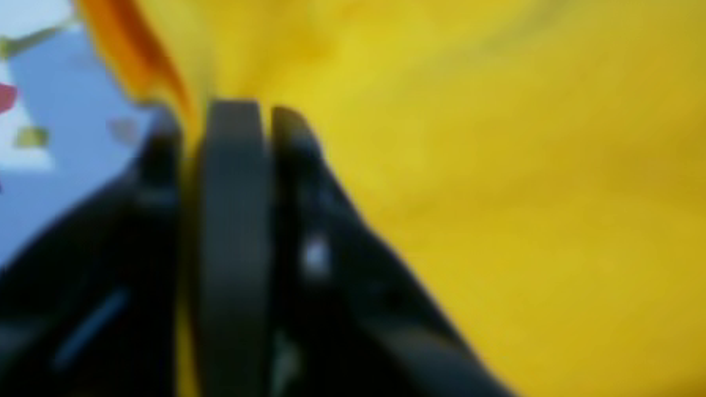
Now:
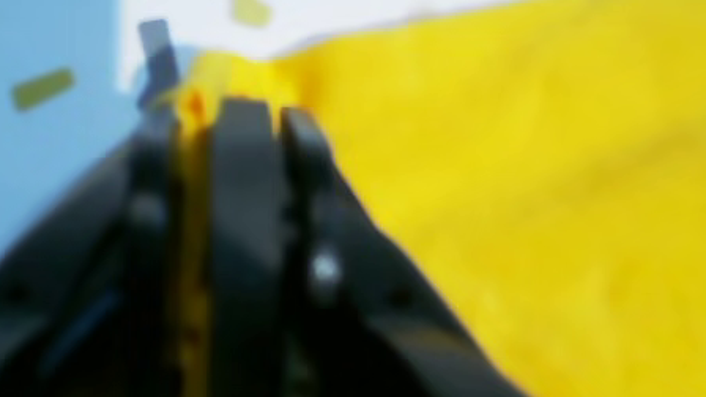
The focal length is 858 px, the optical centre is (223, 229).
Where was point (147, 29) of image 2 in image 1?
hidden
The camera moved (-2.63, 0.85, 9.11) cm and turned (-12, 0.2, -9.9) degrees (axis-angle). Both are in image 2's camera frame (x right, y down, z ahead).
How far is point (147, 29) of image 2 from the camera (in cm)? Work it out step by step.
Match in image 1: hidden, so can't triangulate
Estimated depth ≈ 12.4 cm
